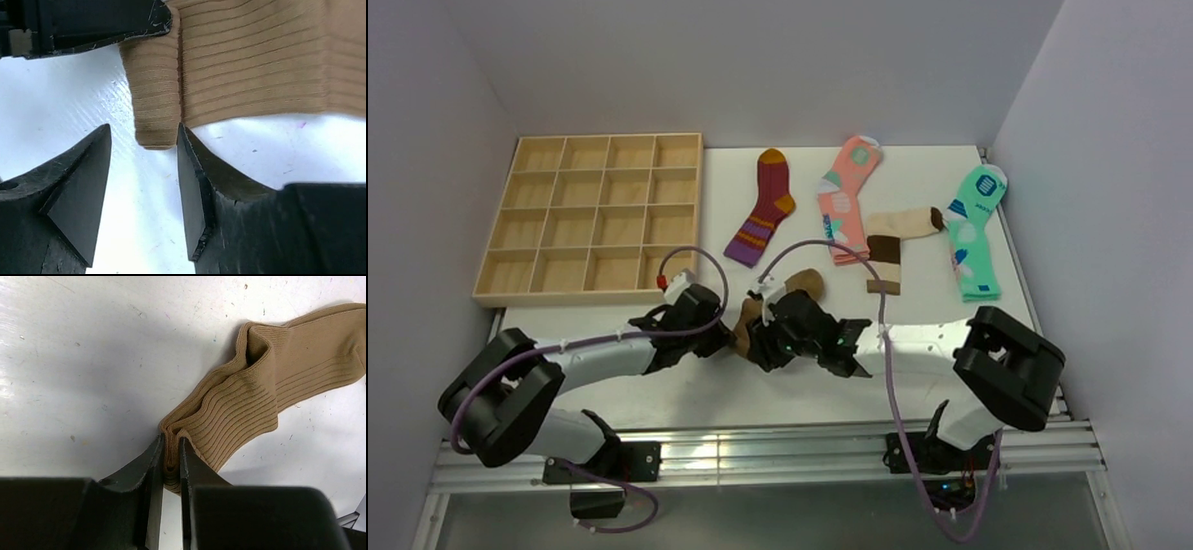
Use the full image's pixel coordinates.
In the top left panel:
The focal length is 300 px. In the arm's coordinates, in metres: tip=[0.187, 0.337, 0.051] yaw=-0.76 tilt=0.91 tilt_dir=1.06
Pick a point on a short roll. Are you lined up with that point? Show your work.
Short roll: at (157, 98)
Spot straight below the gripper: (157, 128)
Error right in the picture: about 0.002 m
Error up in the picture: about 0.017 m
Picture right, in the arm's axes = (cos(yaw), sin(yaw)) = (cos(-0.76), sin(-0.76)) = (0.725, -0.689)
Picture up, in the arm's axes = (-sin(yaw), cos(yaw)) = (0.689, 0.725)
Move = error right * picture right + error up * picture up = 0.002 * (0.725, -0.689) + 0.017 * (0.689, 0.725) = (0.013, 0.011) m
New position = tip + move = (0.187, 0.337) + (0.013, 0.011) = (0.200, 0.348) m
Length of the move = sqrt(0.013^2 + 0.011^2) = 0.017 m
Lined up (within 0.02 m)? 0.017 < 0.02, so yes
